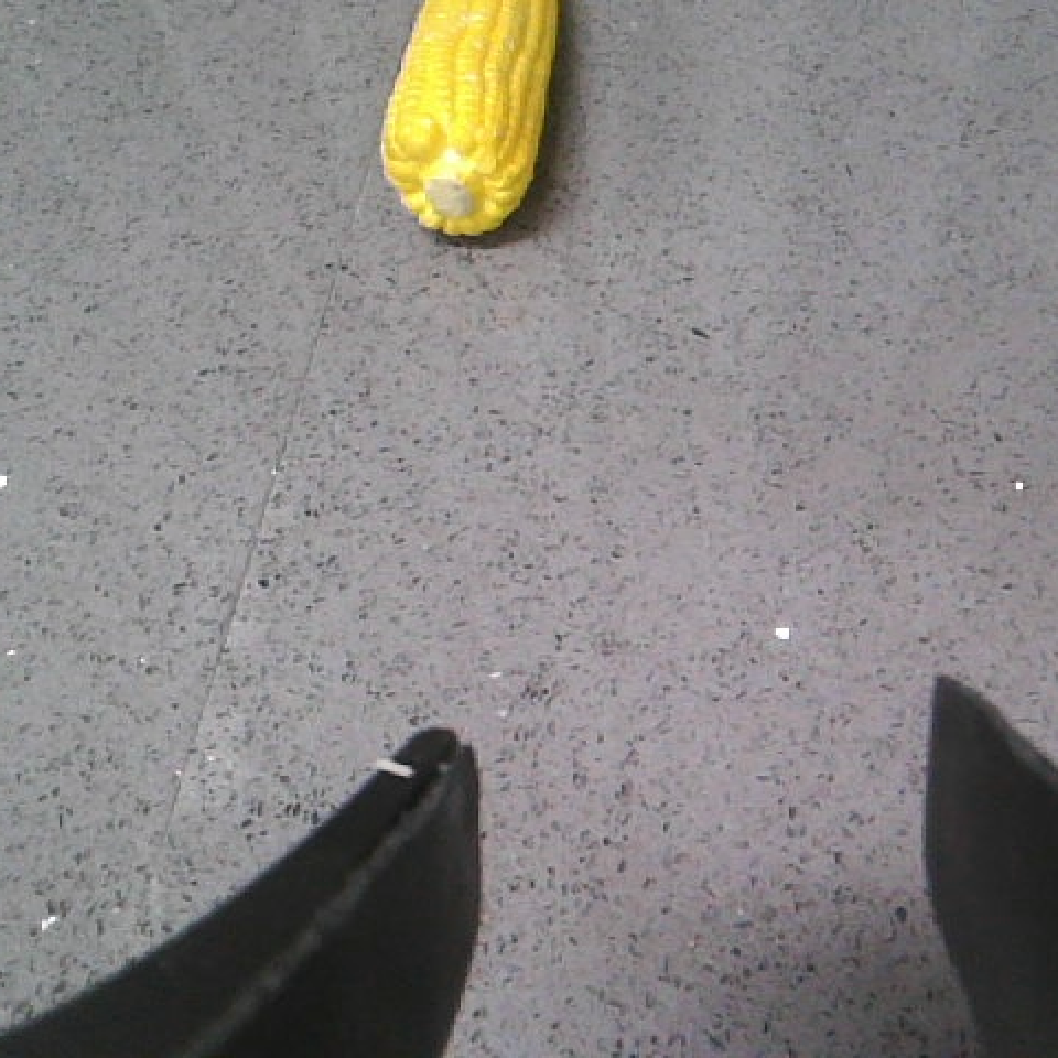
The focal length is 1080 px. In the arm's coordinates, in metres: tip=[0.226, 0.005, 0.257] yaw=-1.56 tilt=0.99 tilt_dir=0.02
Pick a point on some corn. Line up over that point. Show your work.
Corn: at (461, 133)
Where the gripper would land: (728, 1054)
Error right in the picture ≈ -0.076 m
Error up in the picture ≈ 0.254 m
Picture right, in the arm's axes = (cos(yaw), sin(yaw)) = (cos(-1.56), sin(-1.56)) = (0.011, -1.000)
Picture up, in the arm's axes = (-sin(yaw), cos(yaw)) = (1.000, 0.011)
Move = error right × picture right + error up × picture up = -0.076 × (0.011, -1.000) + 0.254 × (1.000, 0.011) = (0.253, 0.079) m
New position = tip + move = (0.226, 0.005) + (0.253, 0.079) = (0.479, 0.084) m
Distance to move = √(0.253² + 0.079²) = 0.265 m
Lined up before the move (within 0.02 m)? 0.265 ≥ 0.02, so no
